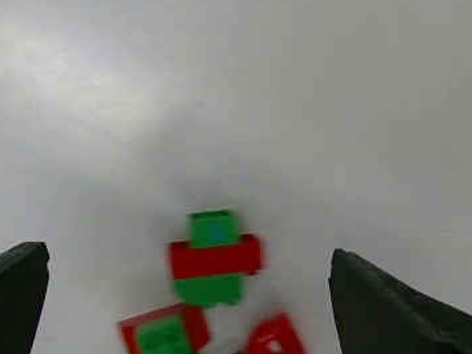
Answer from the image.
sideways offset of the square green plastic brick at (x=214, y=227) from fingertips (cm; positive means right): 1.0
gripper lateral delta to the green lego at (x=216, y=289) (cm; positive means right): 1.2
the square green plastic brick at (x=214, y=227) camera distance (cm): 34.5
